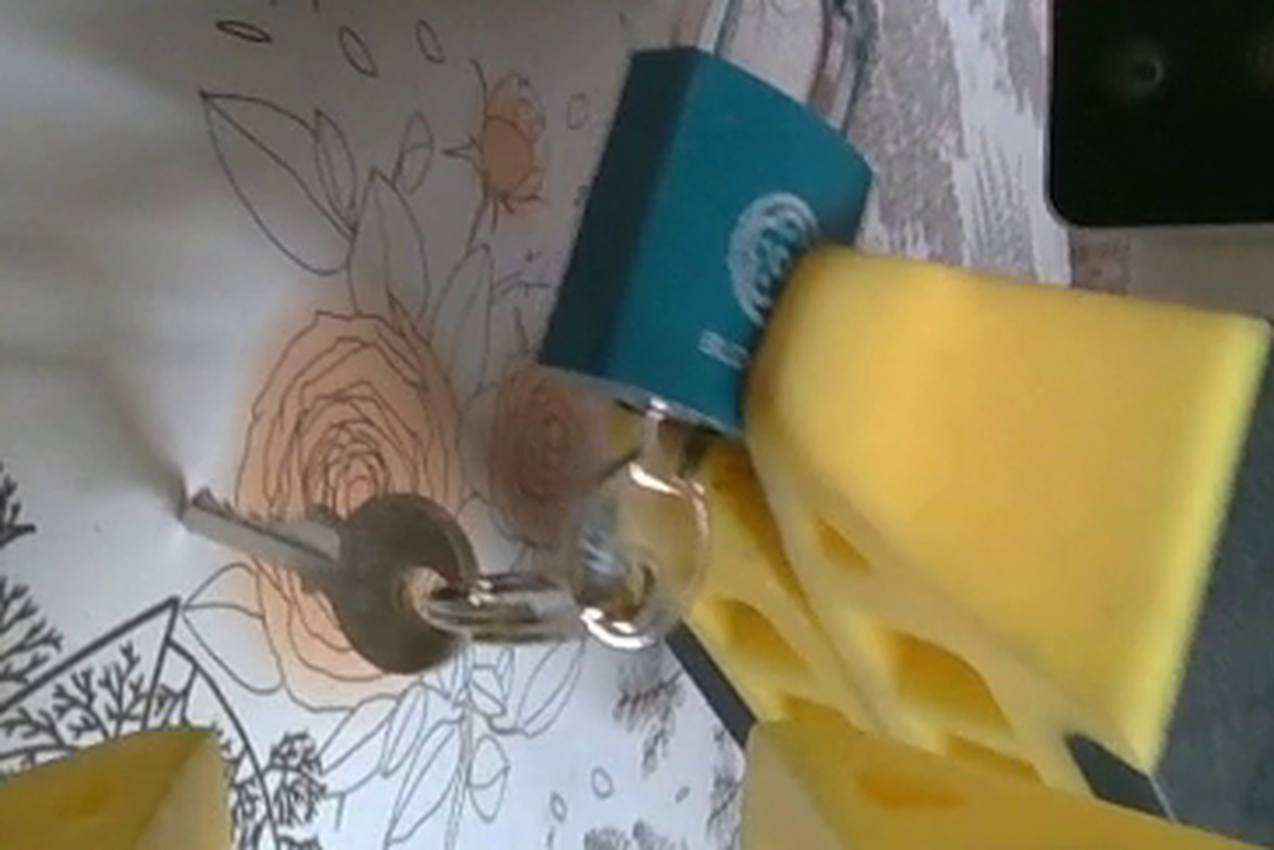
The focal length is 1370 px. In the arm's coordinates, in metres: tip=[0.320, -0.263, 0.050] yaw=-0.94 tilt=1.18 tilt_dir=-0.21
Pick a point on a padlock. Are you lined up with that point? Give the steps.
Padlock: pixel (726, 176)
Where the gripper would land if lowered vertically: (117, 756)
Error right in the image ≈ 0.002 m
Error up in the image ≈ 0.040 m
Image right, in the arm's axes = (cos(yaw), sin(yaw)) = (cos(-0.94), sin(-0.94)) = (0.590, -0.808)
Image up, in the arm's axes = (-sin(yaw), cos(yaw)) = (0.808, 0.590)
Move = error right × image right + error up × image up = 0.002 × (0.590, -0.808) + 0.040 × (0.808, 0.590) = (0.034, 0.022) m
New position = tip + move = (0.320, -0.263) + (0.034, 0.022) = (0.354, -0.241) m
Length of the move = √(0.034² + 0.022²) = 0.040 m
Lined up (within 0.02 m)? 0.040 ≥ 0.02, so no
